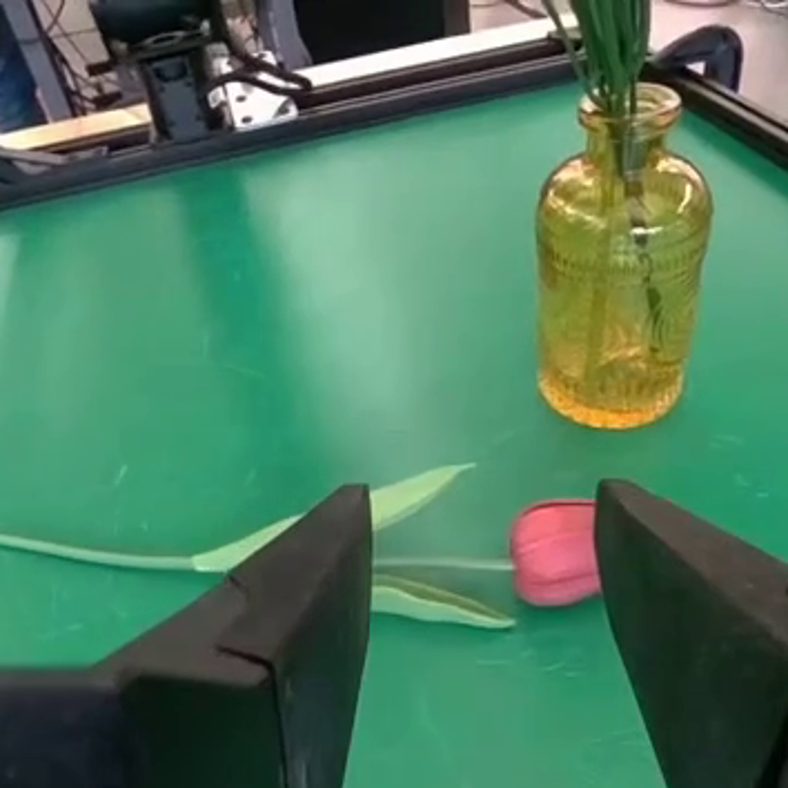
### How much distance separates the camera from the vase seen at <624, 199>? No need to be exact.
239 mm.

### For a two-finger grasp, how wide is the vase seen at <624, 199>? No need to be exact.
57 mm.

